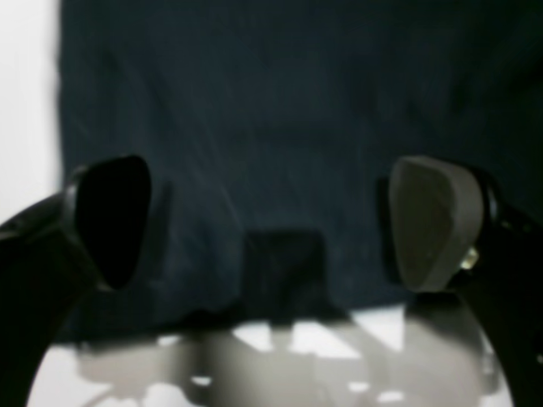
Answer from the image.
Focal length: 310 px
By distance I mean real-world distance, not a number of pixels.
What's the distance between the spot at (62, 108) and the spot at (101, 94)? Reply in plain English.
About 2.4 cm, straight-line.
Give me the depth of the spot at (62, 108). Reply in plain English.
Somewhere near 17.2 cm.
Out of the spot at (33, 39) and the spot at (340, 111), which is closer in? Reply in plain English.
Should be the spot at (340, 111).
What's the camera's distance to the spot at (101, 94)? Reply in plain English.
The depth is 17.0 cm.
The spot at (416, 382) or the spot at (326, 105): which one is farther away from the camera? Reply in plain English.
My answer is the spot at (326, 105).
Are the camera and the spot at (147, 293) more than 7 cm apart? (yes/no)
yes
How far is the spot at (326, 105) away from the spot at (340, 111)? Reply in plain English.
That's roughly 0.8 cm.
